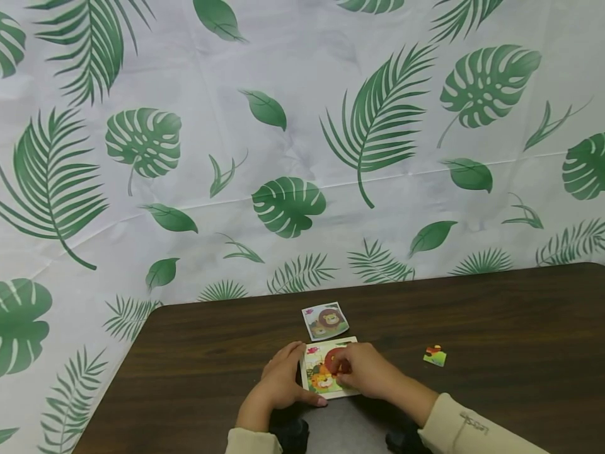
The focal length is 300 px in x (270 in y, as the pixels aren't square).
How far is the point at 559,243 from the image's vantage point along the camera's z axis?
0.67 metres

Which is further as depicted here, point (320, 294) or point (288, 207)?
point (320, 294)

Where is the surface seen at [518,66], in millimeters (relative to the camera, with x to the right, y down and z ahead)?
(349, -289, 499)

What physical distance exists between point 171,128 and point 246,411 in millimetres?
505

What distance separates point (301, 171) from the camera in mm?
578

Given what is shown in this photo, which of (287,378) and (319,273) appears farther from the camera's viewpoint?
(319,273)

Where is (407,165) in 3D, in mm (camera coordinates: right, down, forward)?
(200, -130, 581)

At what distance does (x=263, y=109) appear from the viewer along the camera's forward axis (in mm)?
516

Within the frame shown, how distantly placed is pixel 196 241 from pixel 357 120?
0.42 meters

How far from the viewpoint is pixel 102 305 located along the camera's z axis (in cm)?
56.6

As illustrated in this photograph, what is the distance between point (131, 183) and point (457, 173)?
629 mm

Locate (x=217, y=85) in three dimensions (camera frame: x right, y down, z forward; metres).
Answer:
(-0.141, -0.259, 0.493)

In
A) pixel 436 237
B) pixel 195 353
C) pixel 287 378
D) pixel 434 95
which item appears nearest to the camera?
pixel 287 378

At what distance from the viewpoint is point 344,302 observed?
65.7cm

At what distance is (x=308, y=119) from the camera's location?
1.738ft

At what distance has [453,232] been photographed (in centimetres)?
65.0

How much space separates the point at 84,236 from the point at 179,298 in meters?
0.27

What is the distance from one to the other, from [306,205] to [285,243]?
10.9 centimetres

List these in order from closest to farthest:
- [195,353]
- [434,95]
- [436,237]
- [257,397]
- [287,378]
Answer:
1. [257,397]
2. [287,378]
3. [434,95]
4. [195,353]
5. [436,237]

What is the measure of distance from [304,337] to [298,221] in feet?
0.83

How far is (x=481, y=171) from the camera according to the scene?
0.59 meters

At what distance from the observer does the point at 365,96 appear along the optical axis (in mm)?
514
